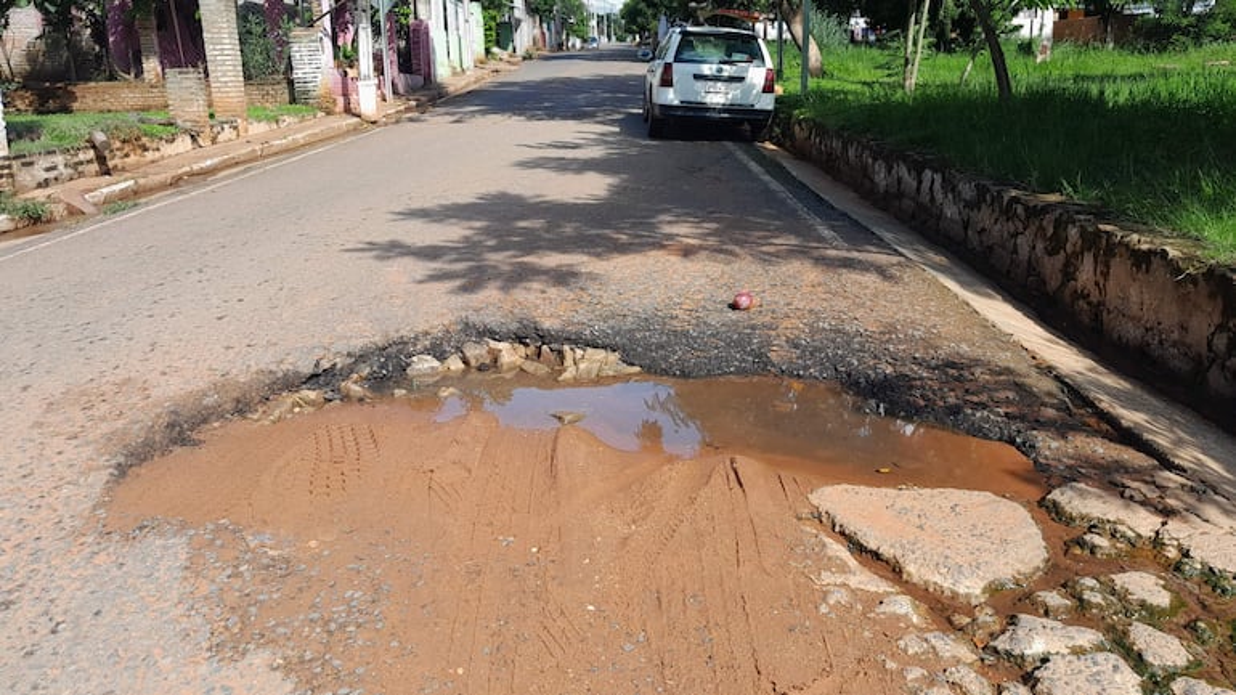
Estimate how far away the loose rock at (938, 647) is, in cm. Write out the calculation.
Edge pixels: (897, 643), (978, 655)
True size ≈ 21.6 cm
Apparent size = √((978 − 897)² + (655 − 643)²) = 82 px
Focal length ≈ 980 px
Depth = focal length × true size ÷ apparent size = 980 × 21.6 ÷ 82 = 258.1 cm
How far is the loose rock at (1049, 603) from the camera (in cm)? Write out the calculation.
Edge pixels: (1033, 592), (1069, 616)
True size ≈ 12.4 cm
Apparent size = √((1069 − 1033)² + (616 − 592)²) = 43 px
Depth = focal length × true size ÷ apparent size = 980 × 12.4 ÷ 43 = 282.6 cm
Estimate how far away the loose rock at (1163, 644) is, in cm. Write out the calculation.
Edge pixels: (1126, 631), (1193, 659)
True size ≈ 19.1 cm
Apparent size = √((1193 − 1126)² + (659 − 631)²) = 73 px
Depth = focal length × true size ÷ apparent size = 980 × 19.1 ÷ 73 = 256.4 cm
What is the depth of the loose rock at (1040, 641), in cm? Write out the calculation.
Edge pixels: (1005, 628), (1105, 646)
True size ≈ 27.1 cm
Apparent size = √((1105 − 1005)² + (646 − 628)²) = 102 px
Depth = focal length × true size ÷ apparent size = 980 × 27.1 ÷ 102 = 260.4 cm
